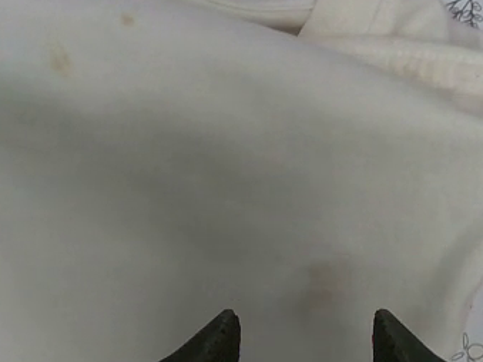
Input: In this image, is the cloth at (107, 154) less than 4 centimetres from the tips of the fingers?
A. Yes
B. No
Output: B
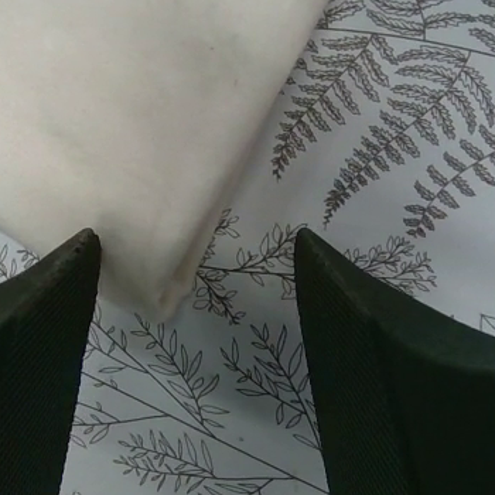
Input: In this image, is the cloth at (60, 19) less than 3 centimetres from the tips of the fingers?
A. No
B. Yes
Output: A
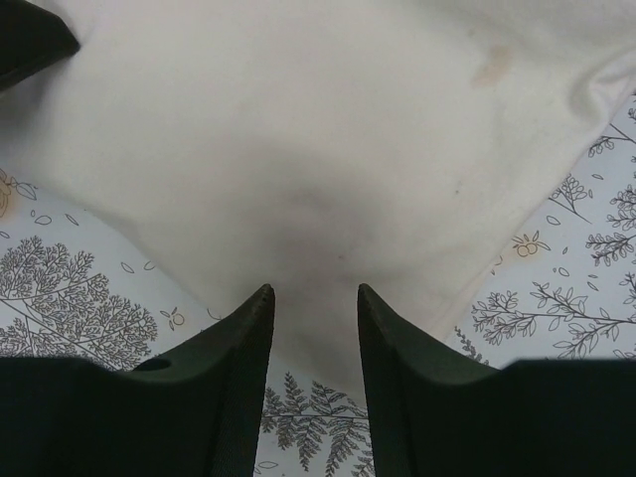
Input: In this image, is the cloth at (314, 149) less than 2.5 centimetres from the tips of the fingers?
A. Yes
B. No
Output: B
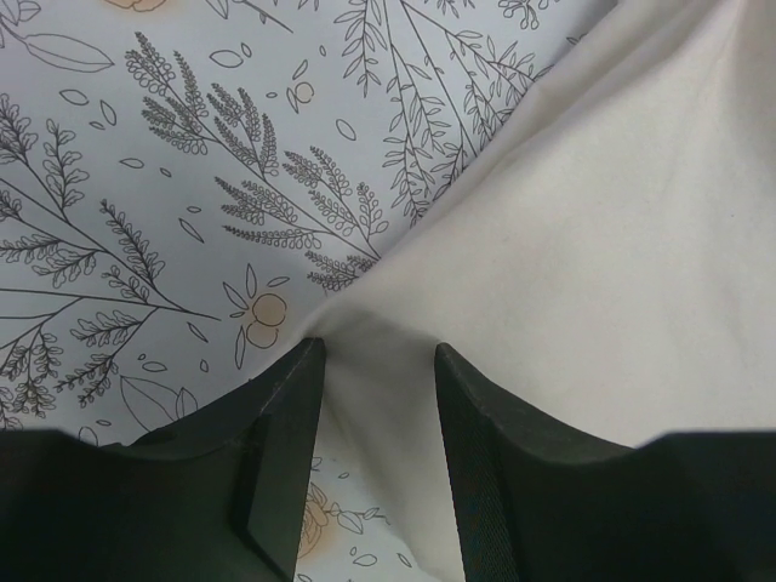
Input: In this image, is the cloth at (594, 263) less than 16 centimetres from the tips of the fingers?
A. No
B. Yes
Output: B
